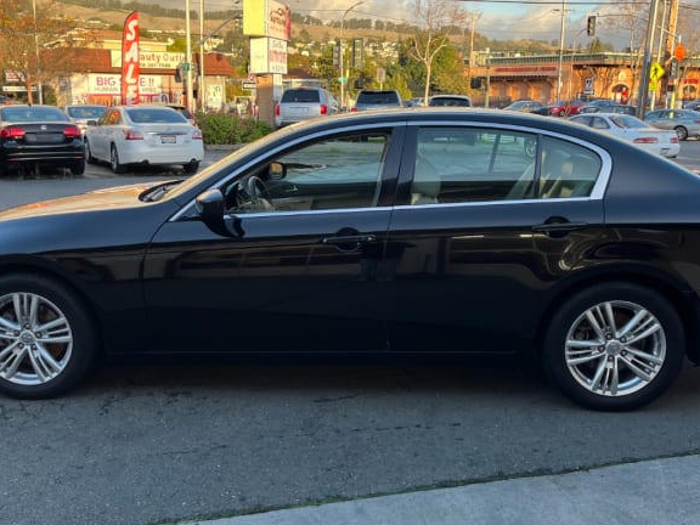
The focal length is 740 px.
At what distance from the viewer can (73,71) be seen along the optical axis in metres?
56.9

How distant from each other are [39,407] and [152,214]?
4.04ft

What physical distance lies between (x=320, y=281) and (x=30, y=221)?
165 cm

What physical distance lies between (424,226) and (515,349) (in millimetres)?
845

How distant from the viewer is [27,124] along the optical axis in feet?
48.9

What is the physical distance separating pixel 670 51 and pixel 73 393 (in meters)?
37.4

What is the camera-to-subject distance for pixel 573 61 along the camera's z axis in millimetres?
75914

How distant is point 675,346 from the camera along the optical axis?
13.1 ft

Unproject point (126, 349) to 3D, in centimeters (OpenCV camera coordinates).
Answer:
(-122, 48, 409)

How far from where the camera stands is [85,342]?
408 cm

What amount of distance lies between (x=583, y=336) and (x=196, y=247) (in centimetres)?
214

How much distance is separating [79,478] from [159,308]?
0.99m

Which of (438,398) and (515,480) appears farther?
(438,398)

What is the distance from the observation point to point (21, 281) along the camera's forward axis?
4.03m

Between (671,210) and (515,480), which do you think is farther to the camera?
(671,210)

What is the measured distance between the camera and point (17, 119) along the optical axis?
15485 millimetres

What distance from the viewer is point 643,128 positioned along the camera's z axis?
22.5 meters

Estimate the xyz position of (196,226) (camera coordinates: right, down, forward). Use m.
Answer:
(-0.82, -0.19, 3.97)

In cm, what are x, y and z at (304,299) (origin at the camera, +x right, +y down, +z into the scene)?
(-24, 20, 395)

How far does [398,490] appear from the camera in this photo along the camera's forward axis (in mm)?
3243
